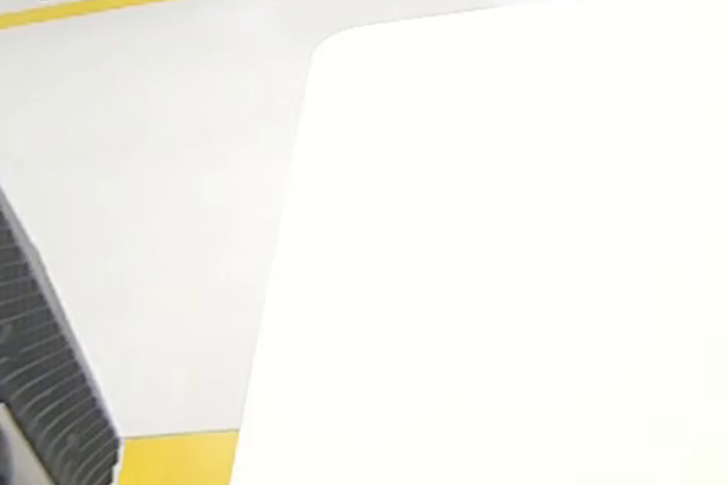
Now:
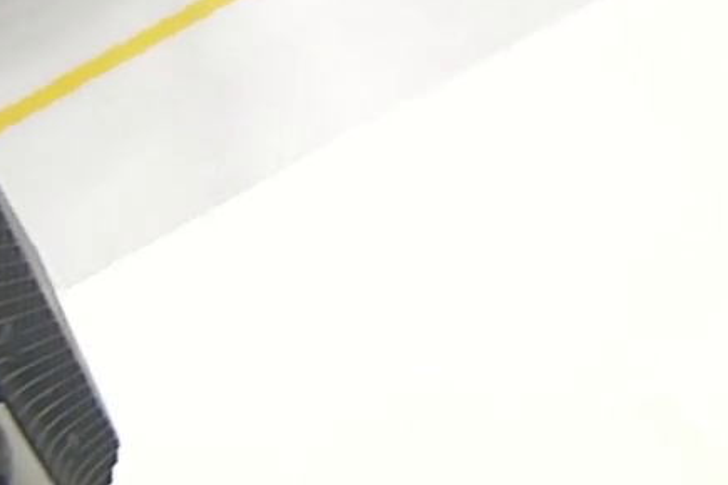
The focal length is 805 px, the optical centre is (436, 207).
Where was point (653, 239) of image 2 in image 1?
out of view
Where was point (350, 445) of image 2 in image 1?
out of view
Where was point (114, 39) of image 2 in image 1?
out of view
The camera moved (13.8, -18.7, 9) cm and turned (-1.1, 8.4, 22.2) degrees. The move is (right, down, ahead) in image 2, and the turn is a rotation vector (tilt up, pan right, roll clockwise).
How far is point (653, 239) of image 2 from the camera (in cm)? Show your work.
In image 1: out of view, so can't triangulate
Estimated depth ≈ 33.3 cm
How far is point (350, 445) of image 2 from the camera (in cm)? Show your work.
In image 1: out of view, so can't triangulate
Estimated depth ≈ 32.1 cm
